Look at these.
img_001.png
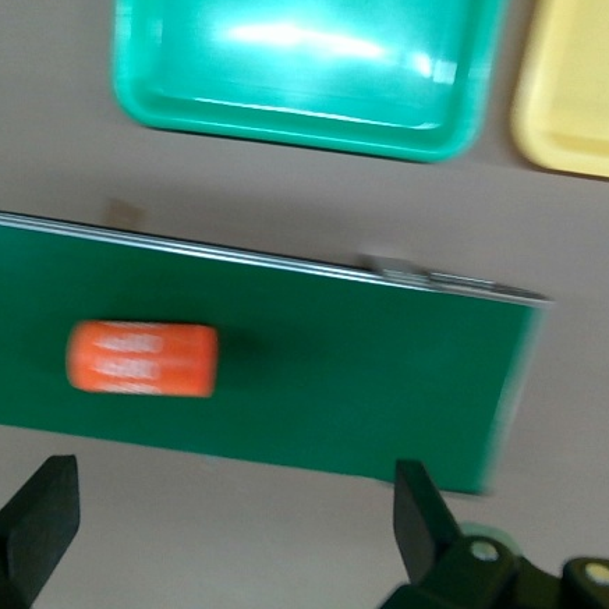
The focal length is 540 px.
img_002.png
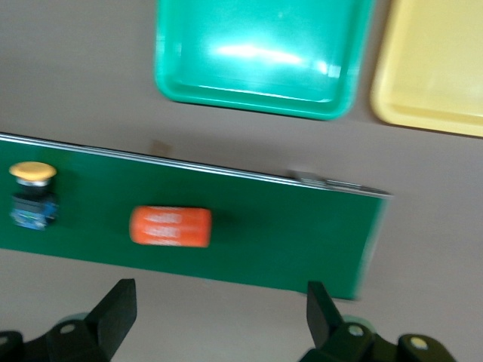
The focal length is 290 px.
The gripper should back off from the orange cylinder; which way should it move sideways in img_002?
Right.
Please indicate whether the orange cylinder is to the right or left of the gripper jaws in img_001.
Left.
